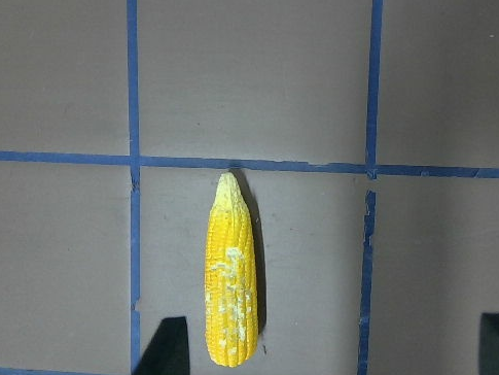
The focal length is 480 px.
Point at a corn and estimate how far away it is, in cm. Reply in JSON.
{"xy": [232, 310], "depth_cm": 46.0}
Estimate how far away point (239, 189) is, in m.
0.48
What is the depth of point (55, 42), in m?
0.48
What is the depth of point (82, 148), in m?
0.49
